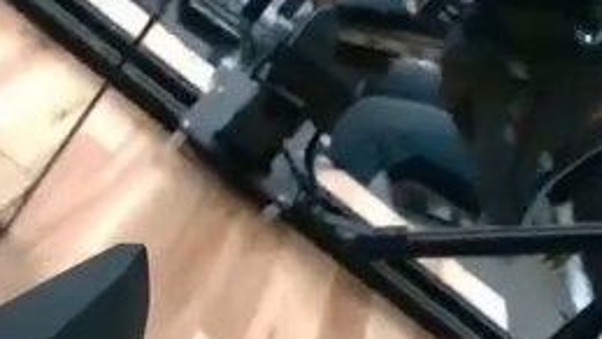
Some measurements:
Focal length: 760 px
In terms of distance to the camera, which is greater: the surface at (x=333, y=231) or the surface at (x=77, y=226)?
The surface at (x=333, y=231)
Please tell me the depth of the surface at (x=198, y=182) as seen from the camera.
670 millimeters
How far would I have to move to get from the surface at (x=421, y=275) to the surface at (x=217, y=73) in a straight line?
315 millimeters
Let me know the depth of the surface at (x=3, y=126).
551 millimeters
Is the surface at (x=421, y=275) nearer than 2000 millimeters to the camera or not?
Yes
Seen from the camera, which is farther off, the surface at (x=105, y=110) or the surface at (x=217, y=73)?
The surface at (x=217, y=73)
